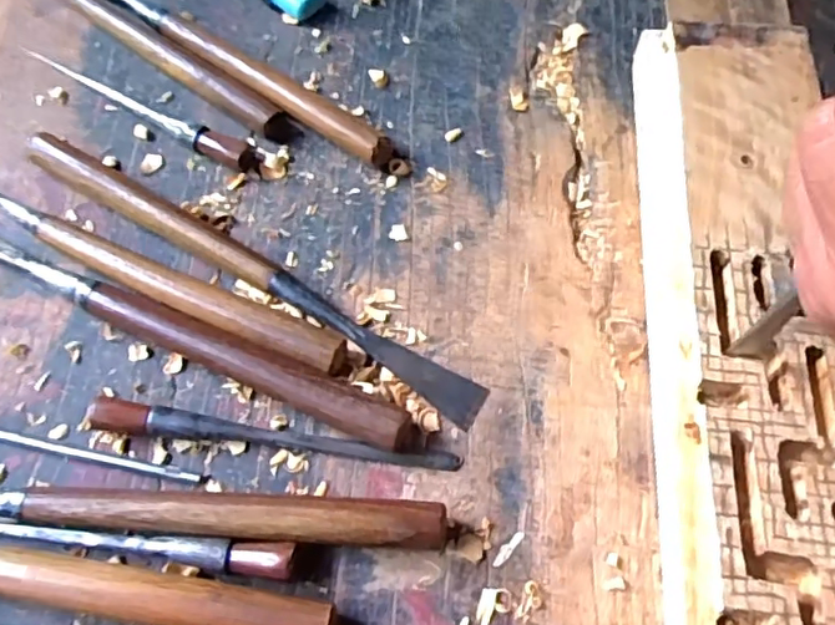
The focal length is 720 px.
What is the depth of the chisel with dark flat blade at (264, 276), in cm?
32.9
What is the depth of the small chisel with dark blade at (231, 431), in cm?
29.9
